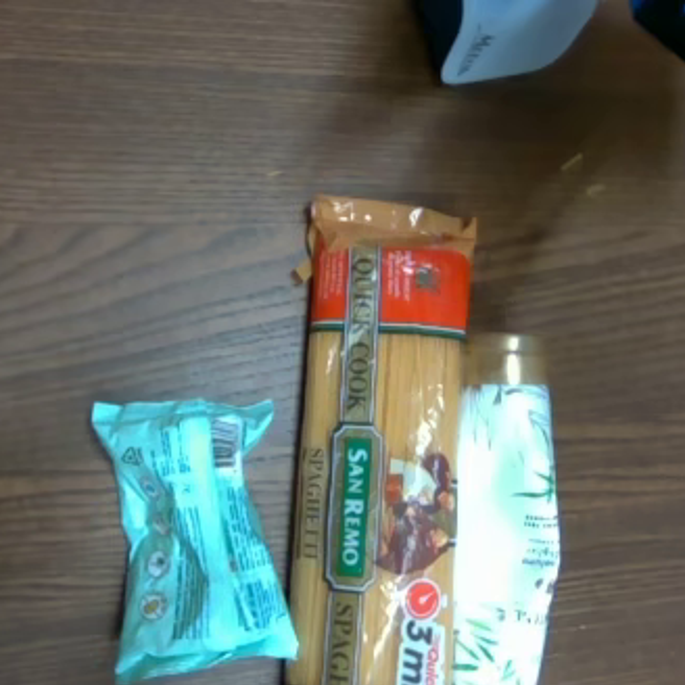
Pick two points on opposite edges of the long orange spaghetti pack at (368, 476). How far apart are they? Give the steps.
Physical span ~ 7.8 cm
Edge pixels: (300, 473), (456, 481)
Span in pixels = sqrt((456 - 300)**2 + (481 - 473)**2) = 156 px
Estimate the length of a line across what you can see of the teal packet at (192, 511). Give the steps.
Physical span ~ 12.3 cm
Edge pixels: (183, 402), (207, 666)
Span in pixels = sqrt((207 - 183)**2 + (666 - 402)**2) = 265 px
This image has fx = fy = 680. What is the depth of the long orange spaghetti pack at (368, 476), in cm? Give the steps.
Depth = focal length * physical span / span in pixels = 680 * 7.8 / 156 = 34.0 cm
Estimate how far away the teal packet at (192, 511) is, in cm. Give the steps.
Depth = focal length * physical span / span in pixels = 680 * 12.3 / 265 = 31.6 cm
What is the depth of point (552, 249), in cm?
41.7
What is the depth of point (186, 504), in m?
0.312
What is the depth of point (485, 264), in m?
0.403
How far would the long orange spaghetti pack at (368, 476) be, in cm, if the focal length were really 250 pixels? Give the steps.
Depth = focal length * physical span / span in pixels = 250 * 7.8 / 156 = 12.5 cm
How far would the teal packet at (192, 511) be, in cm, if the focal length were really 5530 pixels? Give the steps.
Depth = focal length * physical span / span in pixels = 5530 * 12.3 / 265 = 256.7 cm
